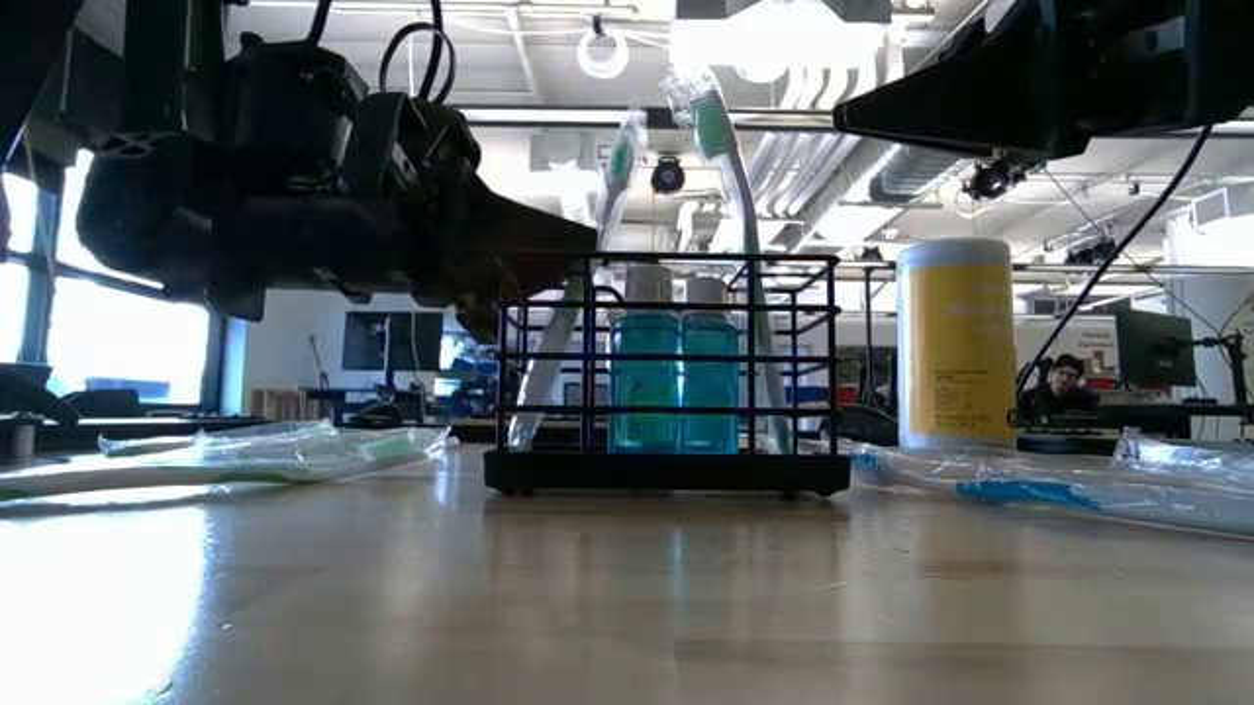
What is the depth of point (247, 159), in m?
0.35
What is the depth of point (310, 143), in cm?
35.1
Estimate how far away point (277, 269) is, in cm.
34.3
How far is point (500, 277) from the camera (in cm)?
36.0
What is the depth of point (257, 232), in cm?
33.6
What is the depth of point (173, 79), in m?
0.35
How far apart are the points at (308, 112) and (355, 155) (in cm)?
12.0
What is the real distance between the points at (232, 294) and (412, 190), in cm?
13.9
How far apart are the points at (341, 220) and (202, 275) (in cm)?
10.7
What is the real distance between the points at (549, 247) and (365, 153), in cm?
9.6
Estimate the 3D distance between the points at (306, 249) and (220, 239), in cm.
4.9
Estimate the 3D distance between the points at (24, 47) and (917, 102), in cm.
50.3
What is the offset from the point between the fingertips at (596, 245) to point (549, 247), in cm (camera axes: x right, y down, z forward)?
-2.3, 0.4, -1.9
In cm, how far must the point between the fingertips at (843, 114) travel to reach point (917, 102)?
3.1
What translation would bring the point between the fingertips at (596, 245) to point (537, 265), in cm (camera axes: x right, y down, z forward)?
-3.3, 0.9, 1.4
